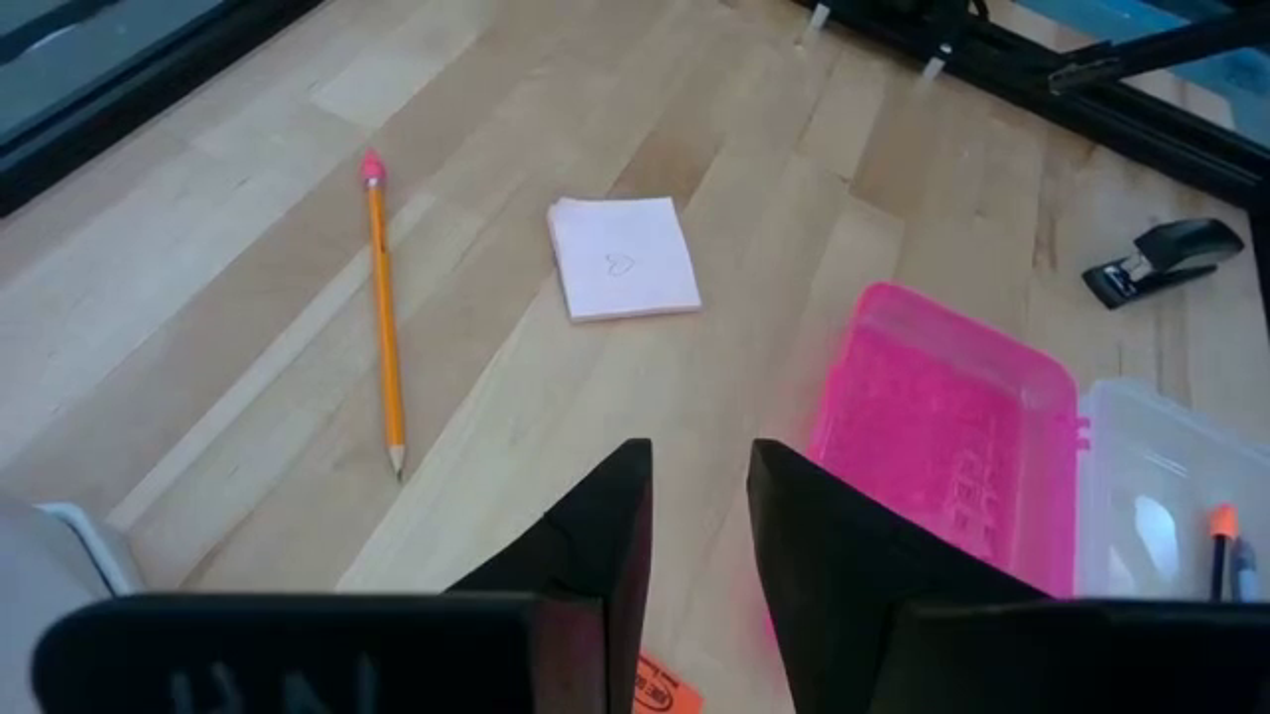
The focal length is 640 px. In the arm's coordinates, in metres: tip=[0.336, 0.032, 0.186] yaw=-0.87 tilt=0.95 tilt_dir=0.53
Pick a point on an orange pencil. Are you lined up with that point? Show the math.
Orange pencil: pixel (372, 167)
Going straight down, the gripper lands at: (558, 658)
Gap right in the picture ≈ -0.129 m
Gap up in the picture ≈ 0.254 m
Picture right, in the arm's axes = (cos(yaw), sin(yaw)) = (cos(-0.87), sin(-0.87)) = (0.645, -0.764)
Picture up, in the arm's axes = (-sin(yaw), cos(yaw)) = (0.764, 0.645)
Move = gap right * picture right + gap up * picture up = -0.129 * (0.645, -0.764) + 0.254 * (0.764, 0.645) = (0.111, 0.262) m
Target = tip + move = (0.336, 0.032) + (0.111, 0.262) = (0.447, 0.294) m
Length of the move = sqrt(0.111^2 + 0.262^2) = 0.285 m
Lined up (within 0.02 m)? 0.285 >= 0.02, so no
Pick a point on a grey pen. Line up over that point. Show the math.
Grey pen: pixel (1241, 554)
Going straight down, the gripper lands at: (558, 658)
Gap right in the picture ≈ 0.376 m
Gap up in the picture ≈ 0.063 m
Picture right, in the arm's axes = (cos(yaw), sin(yaw)) = (cos(-0.87), sin(-0.87)) = (0.645, -0.764)
Picture up, in the arm's axes = (-sin(yaw), cos(yaw)) = (0.764, 0.645)
Move = gap right * picture right + gap up * picture up = 0.376 * (0.645, -0.764) + 0.063 * (0.764, 0.645) = (0.291, -0.247) m
Target = tip + move = (0.336, 0.032) + (0.291, -0.247) = (0.627, -0.215) m
Length of the move = sqrt(0.291^2 + (-0.247)^2) = 0.382 m
Already lined up (within 0.02 m)? 0.382 >= 0.02, so no
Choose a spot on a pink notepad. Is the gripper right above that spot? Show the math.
Pink notepad: pixel (624, 258)
Going straight down, the gripper lands at: (558, 658)
Gap right in the picture ≈ 0.021 m
Gap up in the picture ≈ 0.209 m
Picture right, in the arm's axes = (cos(yaw), sin(yaw)) = (cos(-0.87), sin(-0.87)) = (0.645, -0.764)
Picture up, in the arm's axes = (-sin(yaw), cos(yaw)) = (0.764, 0.645)
Move = gap right * picture right + gap up * picture up = 0.021 * (0.645, -0.764) + 0.209 * (0.764, 0.645) = (0.173, 0.119) m
Target = tip + move = (0.336, 0.032) + (0.173, 0.119) = (0.509, 0.151) m
Length of the move = sqrt(0.173^2 + 0.119^2) = 0.210 m
Lined up (within 0.02 m)? 0.210 >= 0.02, so no
